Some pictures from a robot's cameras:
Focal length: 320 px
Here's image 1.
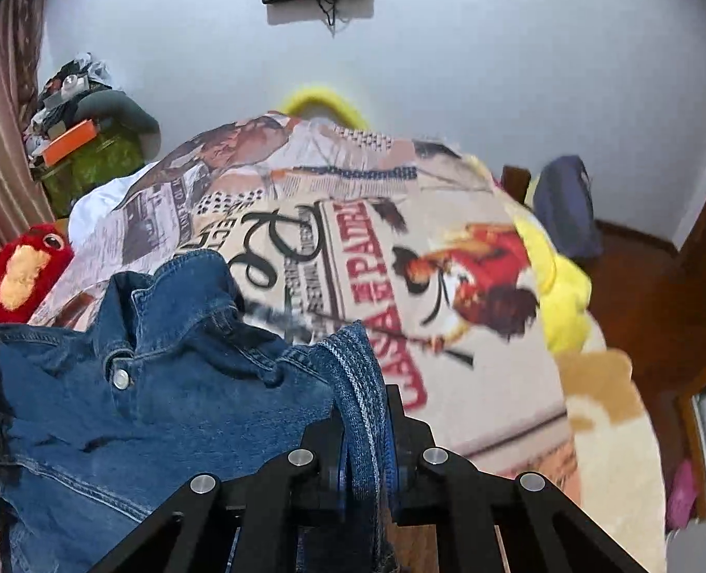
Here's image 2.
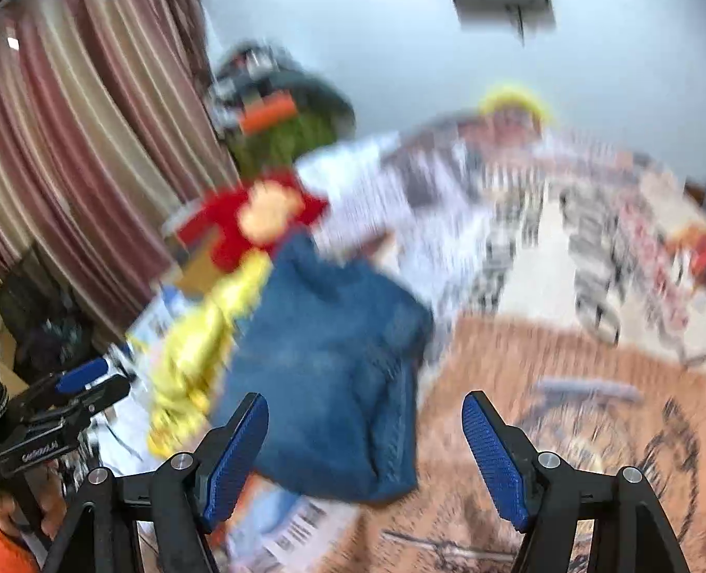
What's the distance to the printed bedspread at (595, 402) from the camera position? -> 21.4 cm
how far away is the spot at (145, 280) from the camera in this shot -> 146.8 cm
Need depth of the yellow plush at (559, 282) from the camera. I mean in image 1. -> 31.5 cm
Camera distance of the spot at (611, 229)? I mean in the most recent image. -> 31.9 cm
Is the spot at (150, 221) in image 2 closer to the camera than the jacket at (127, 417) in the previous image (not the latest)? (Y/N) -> N
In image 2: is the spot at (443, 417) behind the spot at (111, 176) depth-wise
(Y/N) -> N
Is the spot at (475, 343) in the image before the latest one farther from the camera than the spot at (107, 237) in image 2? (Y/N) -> N
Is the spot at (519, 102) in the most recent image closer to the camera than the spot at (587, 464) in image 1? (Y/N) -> N
